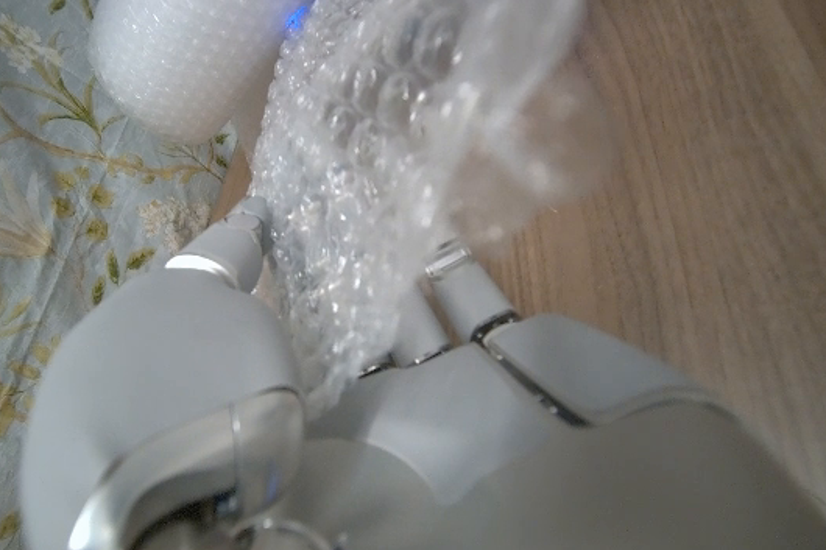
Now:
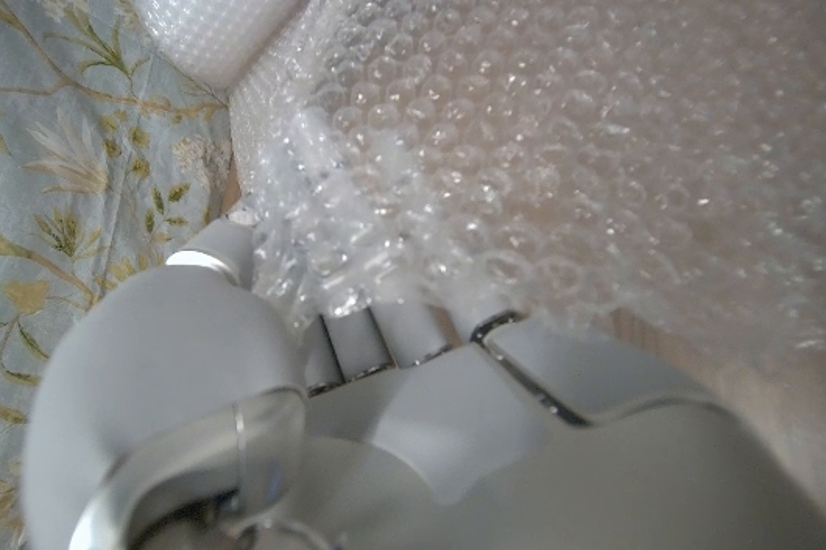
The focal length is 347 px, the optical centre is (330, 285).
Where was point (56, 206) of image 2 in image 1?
out of view
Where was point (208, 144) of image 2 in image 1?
[182, 207]
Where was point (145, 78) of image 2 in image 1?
[118, 136]
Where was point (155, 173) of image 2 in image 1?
[114, 237]
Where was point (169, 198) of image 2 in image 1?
[127, 265]
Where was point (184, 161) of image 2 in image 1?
[152, 224]
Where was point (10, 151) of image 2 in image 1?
out of view
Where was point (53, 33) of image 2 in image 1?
[13, 83]
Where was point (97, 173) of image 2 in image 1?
[38, 235]
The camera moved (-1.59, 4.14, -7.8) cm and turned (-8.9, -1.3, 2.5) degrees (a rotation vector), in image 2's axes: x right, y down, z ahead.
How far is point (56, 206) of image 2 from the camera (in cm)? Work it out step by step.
In image 1: out of view, so can't triangulate
Depth by eye ≈ 44.4 cm
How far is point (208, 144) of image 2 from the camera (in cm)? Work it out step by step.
In image 1: (182, 207)
Lens distortion: small, but non-square pixels can throw off triangulation
Depth by eye ≈ 63.9 cm
